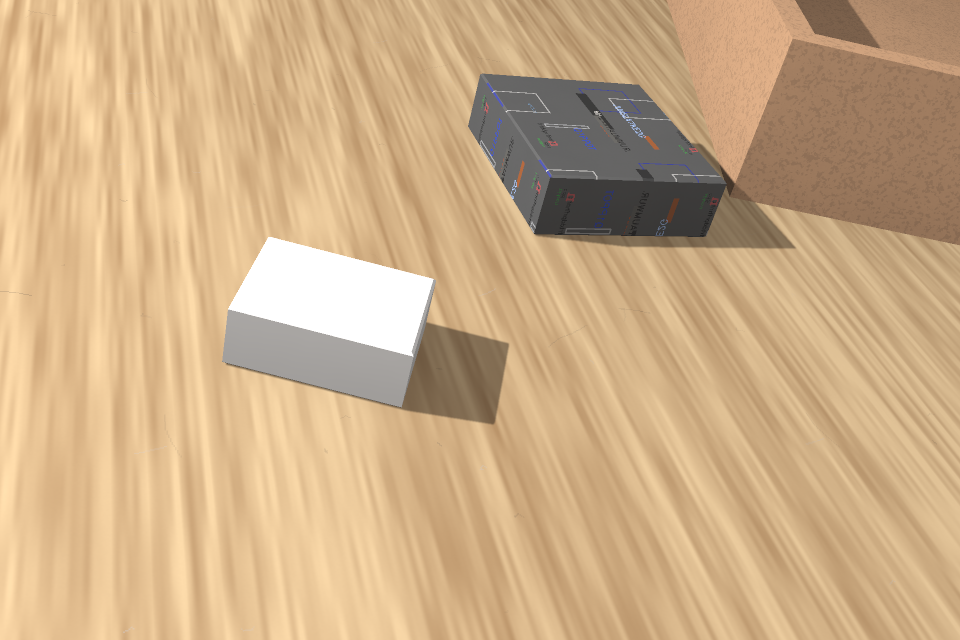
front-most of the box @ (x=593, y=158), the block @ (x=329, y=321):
the block
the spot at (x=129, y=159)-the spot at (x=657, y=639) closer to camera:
the spot at (x=657, y=639)
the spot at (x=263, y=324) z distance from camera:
328mm
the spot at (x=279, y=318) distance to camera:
327mm
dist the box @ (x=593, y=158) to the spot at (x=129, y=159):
175mm
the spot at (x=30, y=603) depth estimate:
257mm
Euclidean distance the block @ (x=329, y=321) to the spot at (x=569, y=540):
93mm
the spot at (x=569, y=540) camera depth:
311mm
